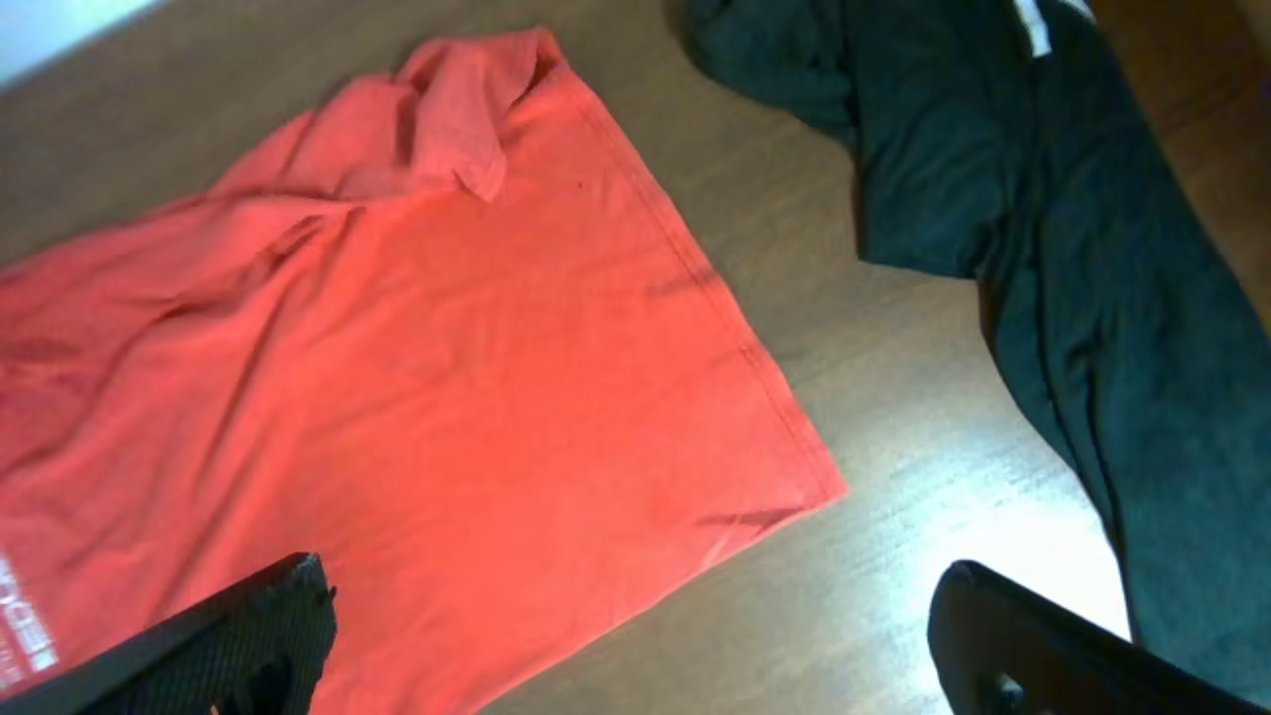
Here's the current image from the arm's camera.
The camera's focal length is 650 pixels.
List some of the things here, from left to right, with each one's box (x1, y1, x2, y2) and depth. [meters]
1. red cloth: [0, 32, 846, 713]; 0.432 m
2. dark green cloth: [687, 0, 1271, 703]; 0.423 m

